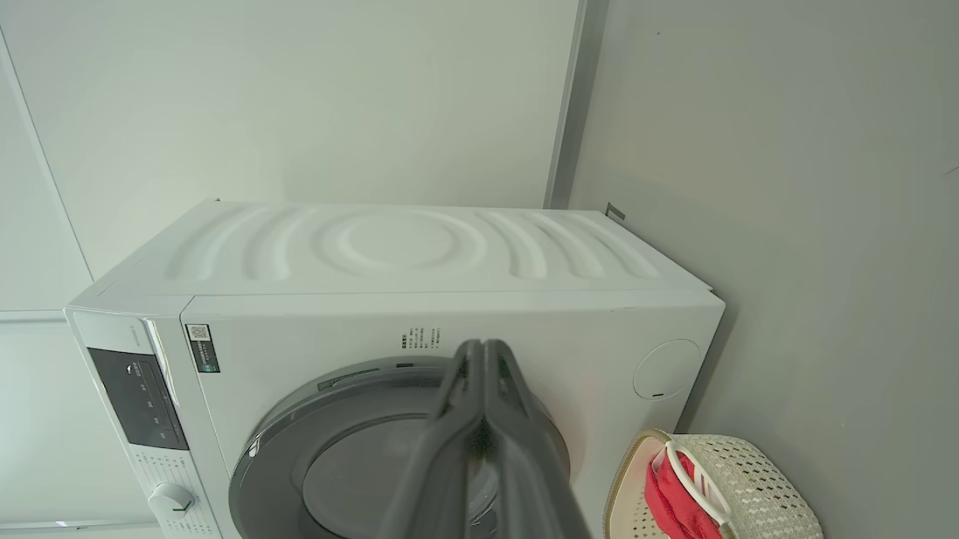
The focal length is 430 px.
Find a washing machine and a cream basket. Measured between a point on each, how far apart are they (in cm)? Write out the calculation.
Washing machine: pixel (272, 330), depth ≈ 45.3 cm
Cream basket: pixel (769, 522), depth ≈ 42.6 cm
Difference across the image ≈ 54.9 cm
Depth difference = 45.3 - 42.6 = 2.7 cm
Straight-line distance = √(difference across the image² + depth difference²) = √(54.9² + 2.7²) = 55.0 cm
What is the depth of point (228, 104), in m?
0.80
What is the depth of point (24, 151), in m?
0.76
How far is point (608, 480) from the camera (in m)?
0.66
